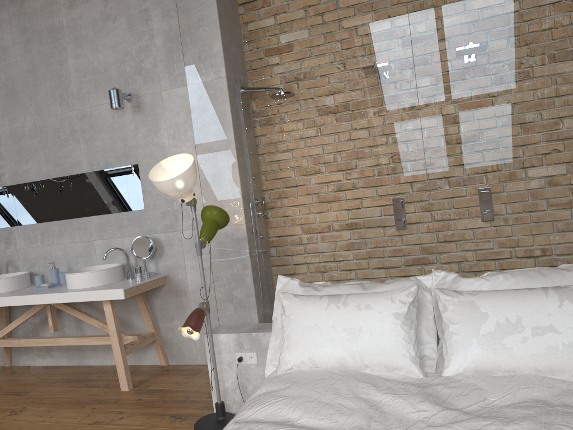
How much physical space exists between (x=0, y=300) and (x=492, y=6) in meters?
4.02

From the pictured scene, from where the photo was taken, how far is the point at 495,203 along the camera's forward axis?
8.68 ft

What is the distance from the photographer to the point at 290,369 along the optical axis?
95.3 inches

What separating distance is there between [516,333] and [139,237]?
114 inches

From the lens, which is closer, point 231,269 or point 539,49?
point 539,49

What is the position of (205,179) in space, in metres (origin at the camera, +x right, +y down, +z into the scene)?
(-0.52, -0.23, 3.20)

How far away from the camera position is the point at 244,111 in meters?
3.07

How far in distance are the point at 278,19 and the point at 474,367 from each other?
2.17 meters

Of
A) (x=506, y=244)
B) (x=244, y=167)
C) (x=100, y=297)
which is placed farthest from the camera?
(x=100, y=297)

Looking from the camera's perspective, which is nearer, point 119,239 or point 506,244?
point 506,244

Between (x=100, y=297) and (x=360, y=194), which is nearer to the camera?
(x=360, y=194)

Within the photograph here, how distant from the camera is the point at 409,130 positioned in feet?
9.06

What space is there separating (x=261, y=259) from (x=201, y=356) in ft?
4.54

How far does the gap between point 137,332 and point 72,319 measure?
692 mm

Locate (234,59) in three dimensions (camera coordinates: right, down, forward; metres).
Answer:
(-0.32, -0.96, 3.07)

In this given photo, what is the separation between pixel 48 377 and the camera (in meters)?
4.22

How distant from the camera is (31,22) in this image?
14.2 feet

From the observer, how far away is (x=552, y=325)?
207 cm

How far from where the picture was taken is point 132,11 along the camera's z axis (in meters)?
4.00

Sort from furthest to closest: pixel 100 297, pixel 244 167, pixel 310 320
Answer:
pixel 100 297, pixel 244 167, pixel 310 320

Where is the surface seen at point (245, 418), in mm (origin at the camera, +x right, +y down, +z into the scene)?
(-174, 861, 2101)

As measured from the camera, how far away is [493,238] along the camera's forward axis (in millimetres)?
2664

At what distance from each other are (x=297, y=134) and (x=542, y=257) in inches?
59.2
